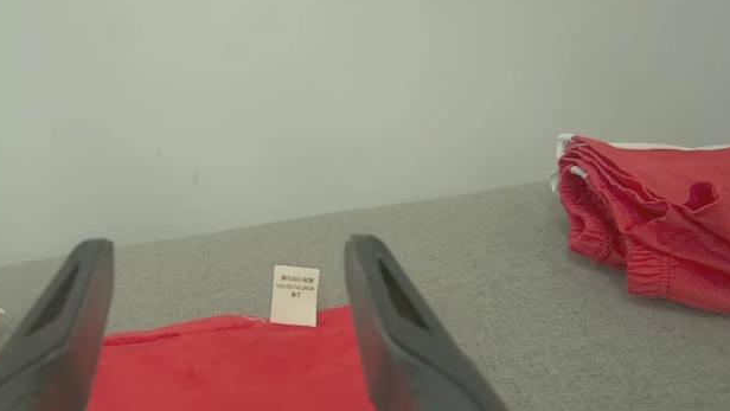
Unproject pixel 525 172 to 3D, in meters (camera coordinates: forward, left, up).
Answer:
(0.660, -0.164, 0.034)

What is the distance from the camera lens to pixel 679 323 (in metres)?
0.312

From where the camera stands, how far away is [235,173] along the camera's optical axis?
628mm

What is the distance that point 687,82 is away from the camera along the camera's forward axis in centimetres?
64.5

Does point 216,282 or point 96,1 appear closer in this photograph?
point 216,282

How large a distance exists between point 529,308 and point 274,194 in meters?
0.369

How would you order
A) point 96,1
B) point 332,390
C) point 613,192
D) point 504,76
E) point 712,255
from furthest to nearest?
point 504,76 → point 96,1 → point 613,192 → point 712,255 → point 332,390

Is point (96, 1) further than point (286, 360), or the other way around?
point (96, 1)

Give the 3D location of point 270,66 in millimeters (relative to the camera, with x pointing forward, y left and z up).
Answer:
(594, 97, 142)

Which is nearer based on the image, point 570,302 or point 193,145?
point 570,302

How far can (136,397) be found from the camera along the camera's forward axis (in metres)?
0.274

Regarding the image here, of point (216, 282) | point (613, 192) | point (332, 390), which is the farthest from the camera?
point (216, 282)

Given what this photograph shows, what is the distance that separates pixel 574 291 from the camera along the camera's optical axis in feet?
1.124

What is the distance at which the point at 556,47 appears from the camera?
61.9 cm

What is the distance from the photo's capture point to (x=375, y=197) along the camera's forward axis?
65.4 centimetres

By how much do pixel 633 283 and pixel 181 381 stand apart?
0.234 metres

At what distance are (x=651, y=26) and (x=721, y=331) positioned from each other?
0.403 metres

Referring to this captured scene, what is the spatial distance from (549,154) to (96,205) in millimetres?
494

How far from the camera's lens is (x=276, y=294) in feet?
1.040

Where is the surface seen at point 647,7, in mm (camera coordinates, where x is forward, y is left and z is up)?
(615, -260, 185)

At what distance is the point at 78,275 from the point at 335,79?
533 millimetres

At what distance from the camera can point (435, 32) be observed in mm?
601

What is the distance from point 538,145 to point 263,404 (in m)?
0.473
